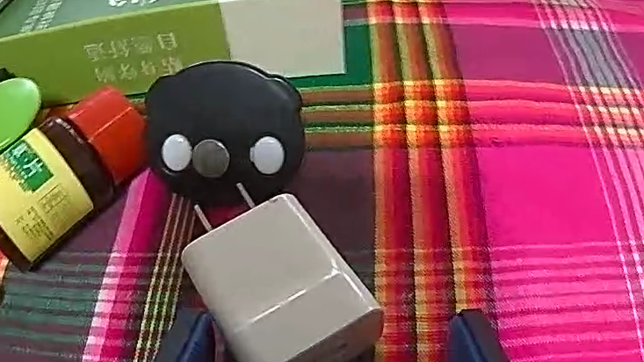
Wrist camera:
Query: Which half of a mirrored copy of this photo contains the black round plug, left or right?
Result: right
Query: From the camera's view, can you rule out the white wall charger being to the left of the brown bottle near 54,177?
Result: yes
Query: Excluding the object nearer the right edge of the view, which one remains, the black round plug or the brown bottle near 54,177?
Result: the brown bottle
